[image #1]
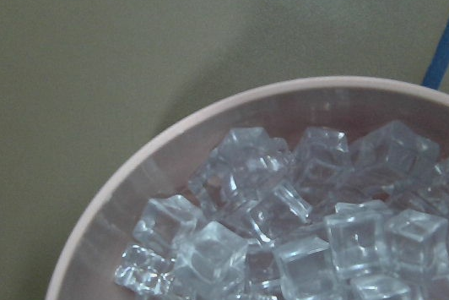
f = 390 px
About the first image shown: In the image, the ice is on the right.
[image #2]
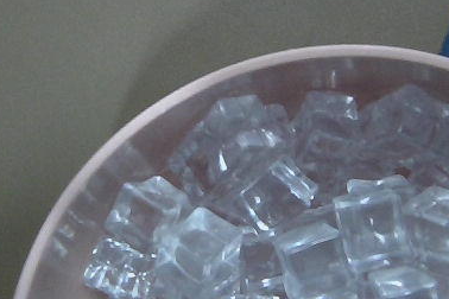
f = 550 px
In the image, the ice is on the left.
